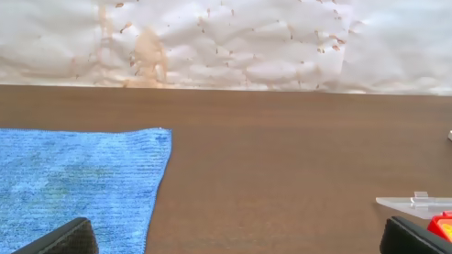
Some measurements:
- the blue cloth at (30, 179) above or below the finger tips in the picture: above
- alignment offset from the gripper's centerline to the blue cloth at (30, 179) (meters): left 0.25, down 0.14
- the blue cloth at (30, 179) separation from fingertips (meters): 0.35
